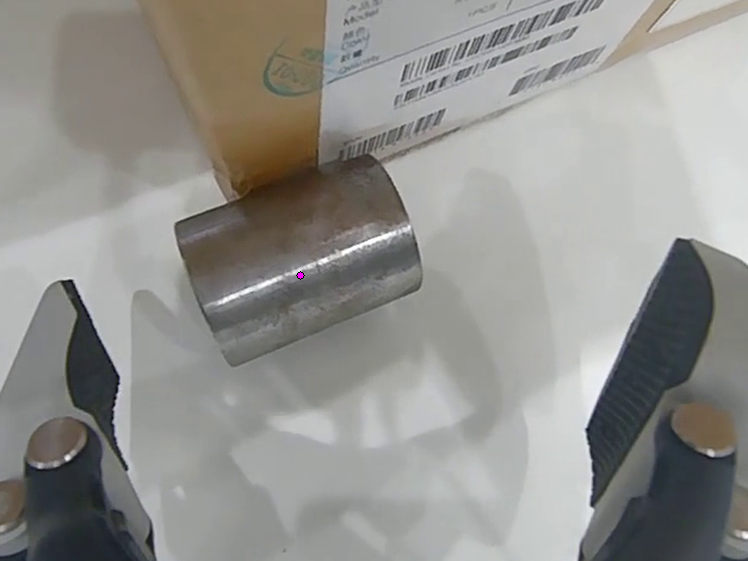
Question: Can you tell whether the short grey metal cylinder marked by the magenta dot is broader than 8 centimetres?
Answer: No

